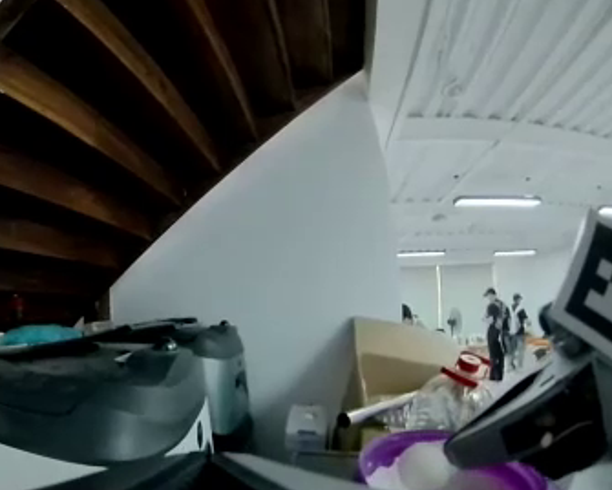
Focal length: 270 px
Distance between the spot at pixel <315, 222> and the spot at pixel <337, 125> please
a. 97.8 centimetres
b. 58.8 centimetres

b

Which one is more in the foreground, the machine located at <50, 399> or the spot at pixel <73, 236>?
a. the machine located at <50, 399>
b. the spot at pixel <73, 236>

a

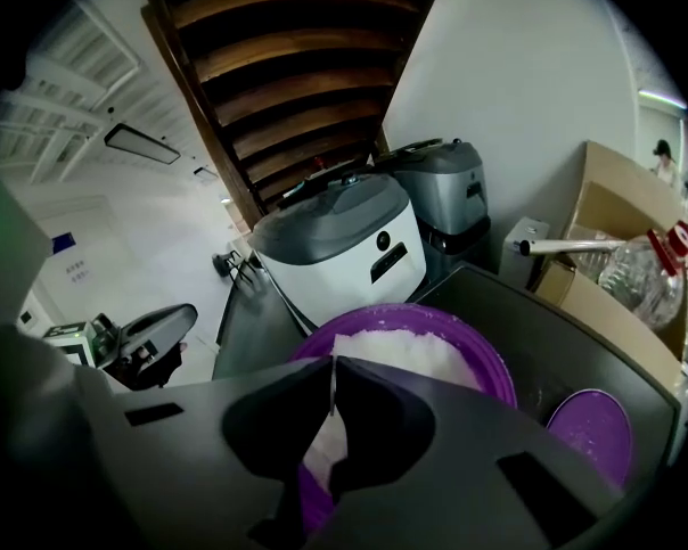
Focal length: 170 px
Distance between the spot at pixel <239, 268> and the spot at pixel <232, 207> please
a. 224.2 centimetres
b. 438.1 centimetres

a

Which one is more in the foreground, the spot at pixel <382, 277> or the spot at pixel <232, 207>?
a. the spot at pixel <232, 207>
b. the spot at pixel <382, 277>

b

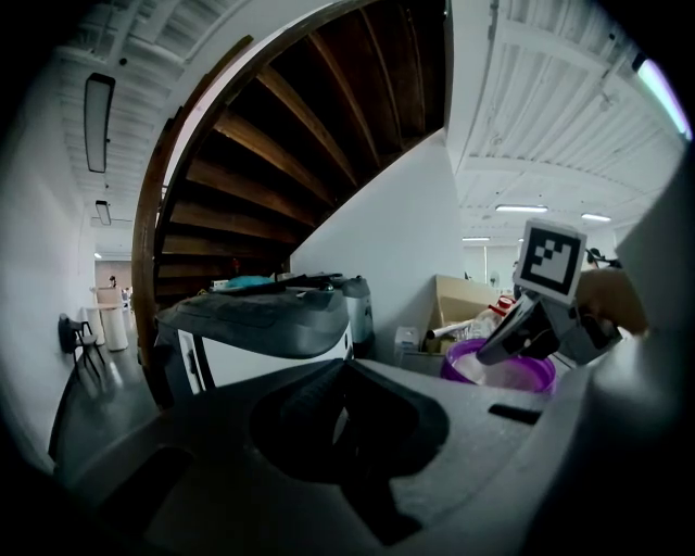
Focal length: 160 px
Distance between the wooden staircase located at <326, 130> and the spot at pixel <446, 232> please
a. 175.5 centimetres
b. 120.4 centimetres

b

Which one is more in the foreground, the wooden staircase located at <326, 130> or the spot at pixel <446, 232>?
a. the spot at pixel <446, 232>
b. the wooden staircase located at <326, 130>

b

